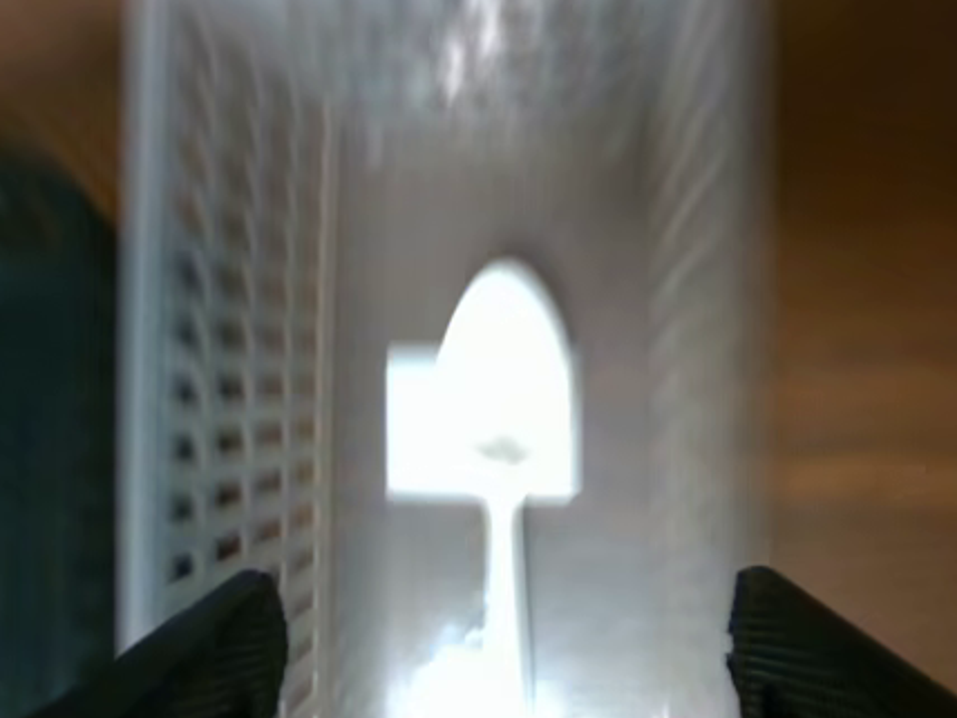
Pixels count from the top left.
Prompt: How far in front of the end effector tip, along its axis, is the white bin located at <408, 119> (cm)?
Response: ~17.5 cm.

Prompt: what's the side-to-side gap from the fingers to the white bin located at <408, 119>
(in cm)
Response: Left by 2.9 cm.

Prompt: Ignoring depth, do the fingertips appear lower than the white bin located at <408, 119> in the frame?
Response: Yes.

